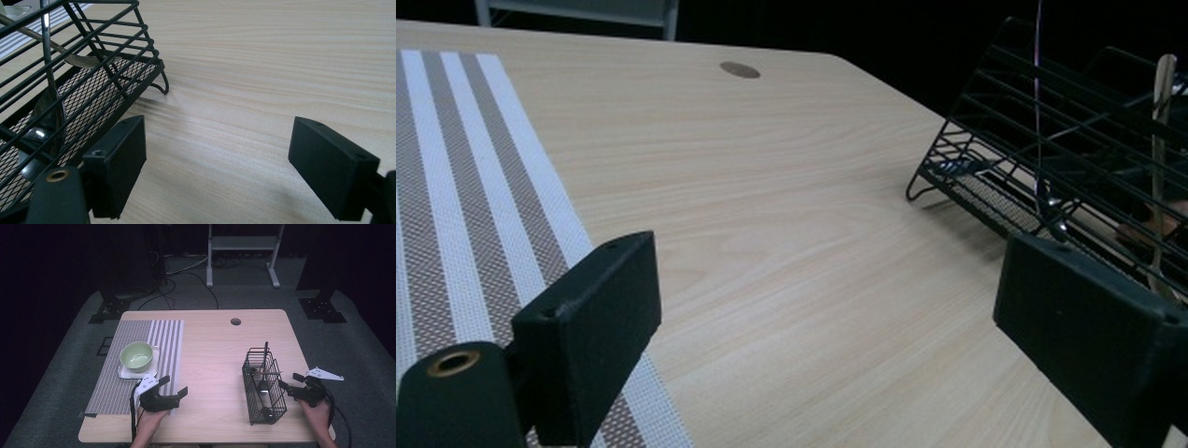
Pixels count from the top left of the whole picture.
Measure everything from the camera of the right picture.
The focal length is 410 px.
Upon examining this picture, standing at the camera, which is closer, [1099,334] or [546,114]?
[1099,334]

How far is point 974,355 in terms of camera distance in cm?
22.5

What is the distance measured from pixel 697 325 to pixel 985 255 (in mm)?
230

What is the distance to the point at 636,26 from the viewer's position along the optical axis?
2237 millimetres

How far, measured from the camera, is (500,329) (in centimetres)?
16.2

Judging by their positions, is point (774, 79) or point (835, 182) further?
point (774, 79)

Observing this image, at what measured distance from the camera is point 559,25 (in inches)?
79.71

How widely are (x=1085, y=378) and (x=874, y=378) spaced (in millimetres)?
131

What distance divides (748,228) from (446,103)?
0.728ft

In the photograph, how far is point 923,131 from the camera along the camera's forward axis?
1.619 feet

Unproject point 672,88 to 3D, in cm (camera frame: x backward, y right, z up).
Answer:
(-39.2, -11.5, 13.2)

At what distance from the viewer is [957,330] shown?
0.775 feet

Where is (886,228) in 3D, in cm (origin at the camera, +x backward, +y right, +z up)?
(-30.3, 7.0, -0.3)

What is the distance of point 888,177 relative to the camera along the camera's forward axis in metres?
0.37

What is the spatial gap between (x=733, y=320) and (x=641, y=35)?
2498 millimetres

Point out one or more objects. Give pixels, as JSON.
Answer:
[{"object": "wire basket", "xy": [1069, 150]}]

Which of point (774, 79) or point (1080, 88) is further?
point (774, 79)

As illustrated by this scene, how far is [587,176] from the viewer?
25.3 cm
